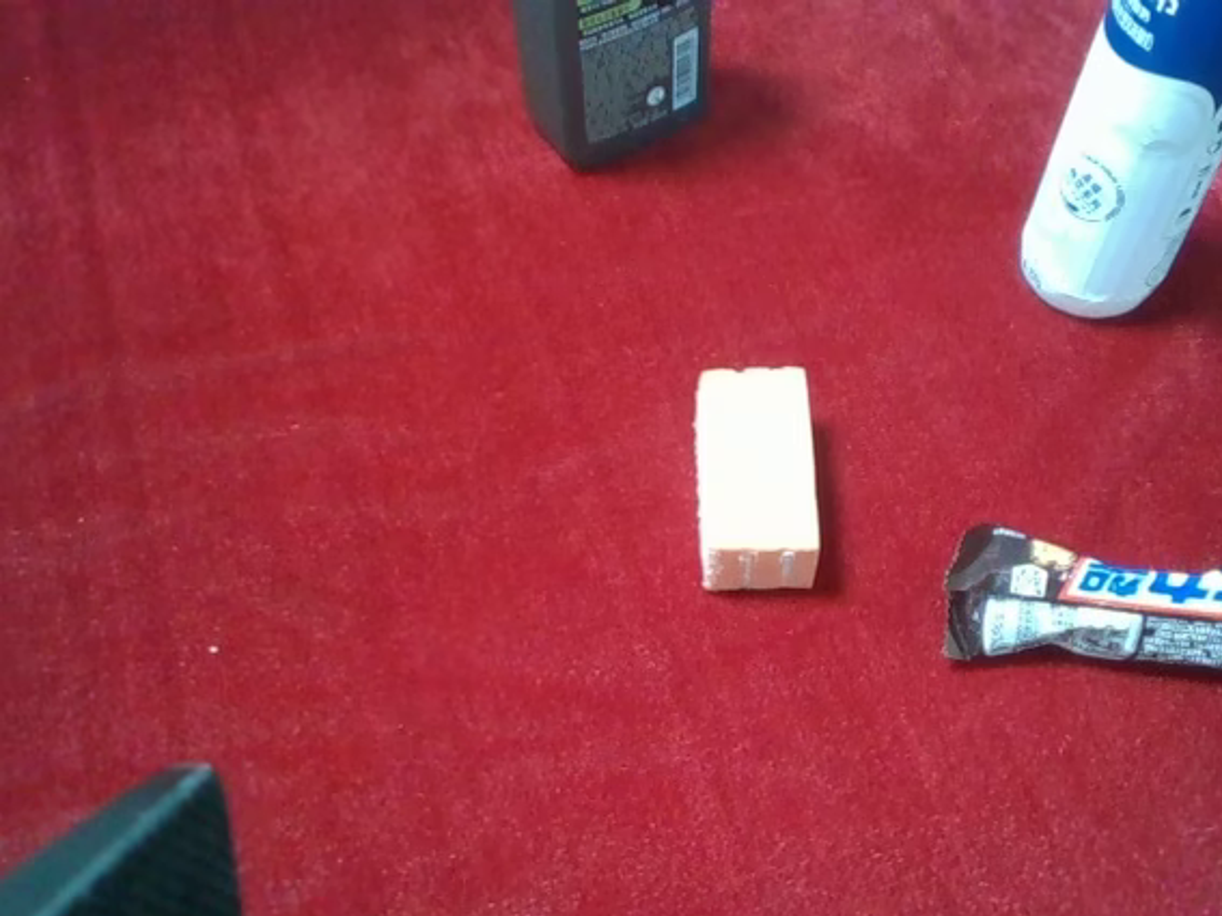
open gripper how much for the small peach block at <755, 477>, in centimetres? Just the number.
3.5
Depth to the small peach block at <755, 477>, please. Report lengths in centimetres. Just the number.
39.1
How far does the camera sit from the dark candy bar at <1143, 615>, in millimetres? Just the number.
375
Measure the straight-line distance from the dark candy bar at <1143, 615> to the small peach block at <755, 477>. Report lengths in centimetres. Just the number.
11.7
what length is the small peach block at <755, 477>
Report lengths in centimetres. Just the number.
7.0
